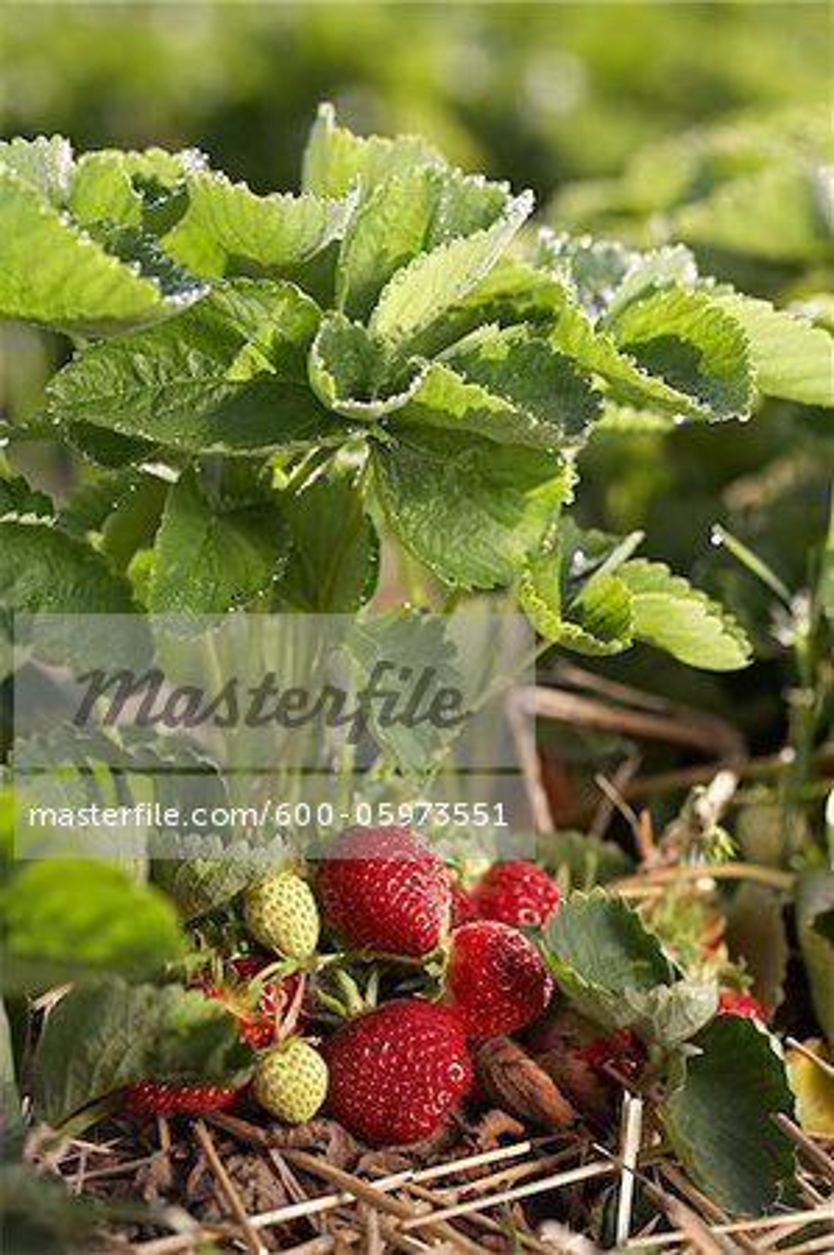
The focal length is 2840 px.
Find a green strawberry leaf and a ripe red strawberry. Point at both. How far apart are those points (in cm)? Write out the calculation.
Green strawberry leaf: pixel (205, 377), depth ≈ 69.3 cm
Ripe red strawberry: pixel (397, 1072), depth ≈ 68.2 cm
Offset in the image plane ≈ 17.4 cm
Depth offset = 69.3 - 68.2 = 1.1 cm
Distance = sqrt(offset in the image plane^2 + depth offset^2) = sqrt(17.4^2 + 1.1^2) = 17.4 cm
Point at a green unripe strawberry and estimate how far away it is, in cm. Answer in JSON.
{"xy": [291, 1080], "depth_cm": 67.6}
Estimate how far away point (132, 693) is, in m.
0.765
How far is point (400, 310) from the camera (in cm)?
68.4
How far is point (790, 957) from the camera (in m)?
0.822
